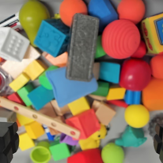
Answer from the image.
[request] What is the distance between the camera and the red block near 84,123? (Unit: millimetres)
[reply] 402
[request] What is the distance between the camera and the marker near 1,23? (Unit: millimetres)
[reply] 414
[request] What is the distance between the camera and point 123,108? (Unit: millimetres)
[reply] 464
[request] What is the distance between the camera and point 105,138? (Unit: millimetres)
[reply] 490
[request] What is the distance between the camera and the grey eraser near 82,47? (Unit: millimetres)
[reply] 340
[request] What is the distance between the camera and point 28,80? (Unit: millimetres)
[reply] 415
